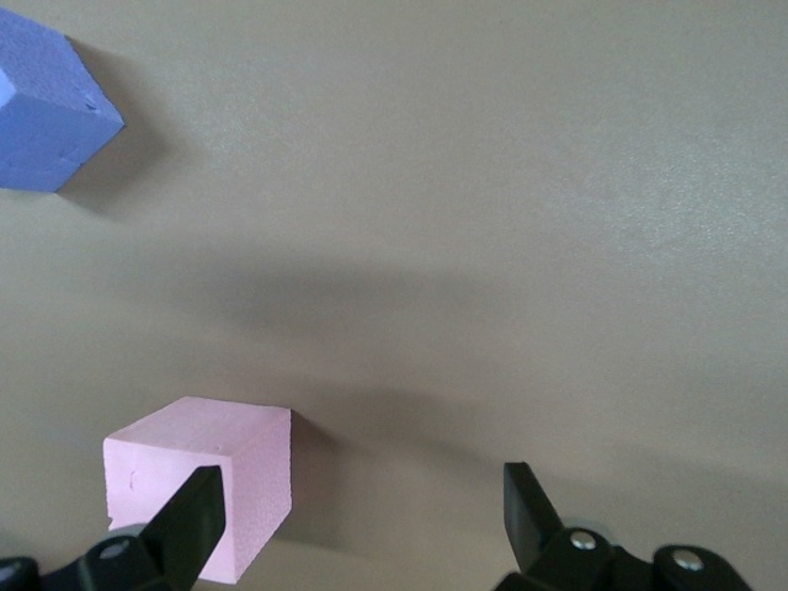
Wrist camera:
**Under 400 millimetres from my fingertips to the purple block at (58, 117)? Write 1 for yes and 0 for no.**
1

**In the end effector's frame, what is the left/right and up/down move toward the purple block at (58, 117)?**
left by 147 millimetres, then up by 136 millimetres

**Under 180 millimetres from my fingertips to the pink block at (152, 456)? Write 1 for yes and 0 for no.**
1

